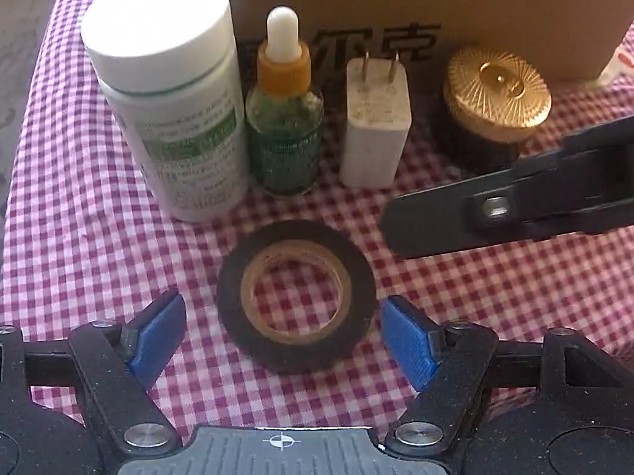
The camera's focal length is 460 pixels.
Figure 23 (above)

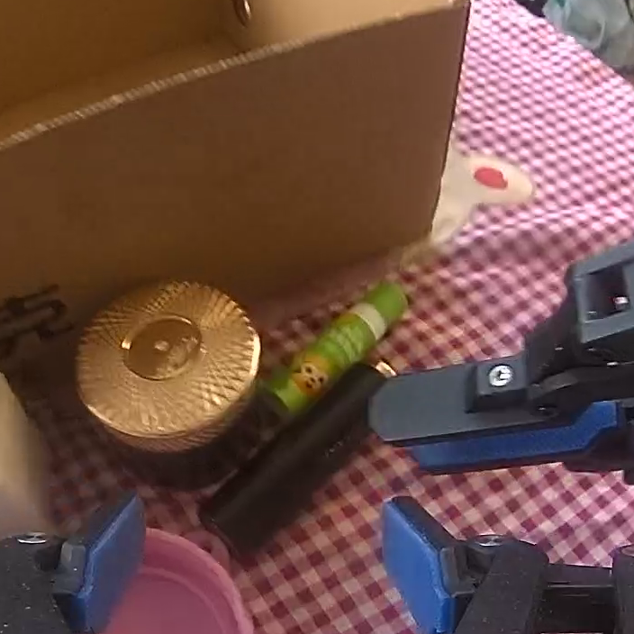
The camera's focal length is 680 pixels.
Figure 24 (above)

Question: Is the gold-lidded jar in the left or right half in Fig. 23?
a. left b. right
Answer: b

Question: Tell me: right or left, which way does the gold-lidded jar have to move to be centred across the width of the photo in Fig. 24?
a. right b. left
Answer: a

